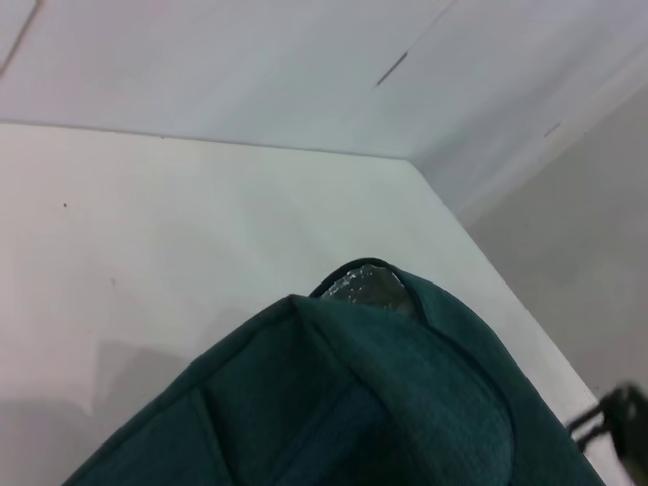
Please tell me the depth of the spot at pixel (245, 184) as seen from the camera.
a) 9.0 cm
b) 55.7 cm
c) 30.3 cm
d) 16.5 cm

b)

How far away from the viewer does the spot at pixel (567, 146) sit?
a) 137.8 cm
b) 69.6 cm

a)

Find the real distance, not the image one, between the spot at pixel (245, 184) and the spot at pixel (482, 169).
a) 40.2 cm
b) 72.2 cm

b)

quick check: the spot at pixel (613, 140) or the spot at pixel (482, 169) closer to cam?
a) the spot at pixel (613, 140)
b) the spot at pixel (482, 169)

b)

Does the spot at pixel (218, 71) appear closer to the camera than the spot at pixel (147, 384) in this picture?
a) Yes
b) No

b)

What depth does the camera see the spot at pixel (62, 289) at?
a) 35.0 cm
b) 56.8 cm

a)

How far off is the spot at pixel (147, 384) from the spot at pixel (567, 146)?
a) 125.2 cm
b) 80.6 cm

a)

